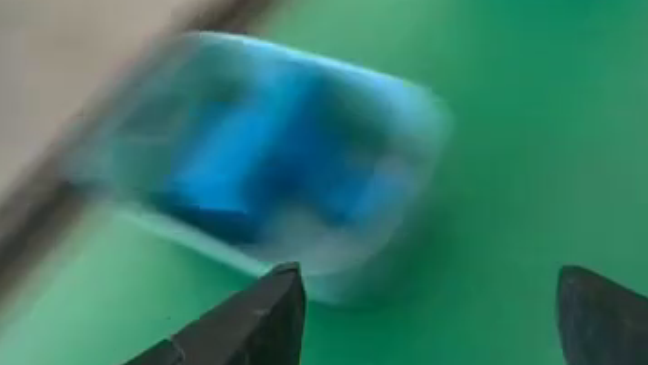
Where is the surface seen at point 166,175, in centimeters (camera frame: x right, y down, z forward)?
(-8.0, -0.4, 31.1)

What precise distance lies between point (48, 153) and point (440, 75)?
61.55 inches

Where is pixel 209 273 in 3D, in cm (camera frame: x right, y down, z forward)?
(-5.7, 4.6, 30.4)

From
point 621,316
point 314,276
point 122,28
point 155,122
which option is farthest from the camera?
point 122,28

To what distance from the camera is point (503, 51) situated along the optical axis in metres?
0.35

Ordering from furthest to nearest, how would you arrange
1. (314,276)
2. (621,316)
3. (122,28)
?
(122,28) → (314,276) → (621,316)

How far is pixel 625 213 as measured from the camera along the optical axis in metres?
0.26

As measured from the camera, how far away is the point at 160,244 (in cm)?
32.2

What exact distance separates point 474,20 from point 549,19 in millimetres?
46

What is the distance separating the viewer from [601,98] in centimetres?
30.6

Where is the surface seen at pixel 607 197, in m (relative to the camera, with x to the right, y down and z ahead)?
(0.137, 0.007, 0.272)

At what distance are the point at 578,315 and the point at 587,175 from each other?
211mm

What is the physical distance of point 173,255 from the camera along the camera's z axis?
31.5 cm

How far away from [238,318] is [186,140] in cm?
25.4

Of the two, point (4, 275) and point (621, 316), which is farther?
point (4, 275)

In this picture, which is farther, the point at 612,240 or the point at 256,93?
the point at 256,93

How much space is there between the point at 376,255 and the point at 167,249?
118 mm

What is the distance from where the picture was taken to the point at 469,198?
11.44 inches

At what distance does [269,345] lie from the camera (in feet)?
0.28

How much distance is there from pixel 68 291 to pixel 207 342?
27.4 centimetres

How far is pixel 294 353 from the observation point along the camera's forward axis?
0.10 m

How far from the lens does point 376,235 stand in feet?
0.86

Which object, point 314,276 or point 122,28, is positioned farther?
point 122,28
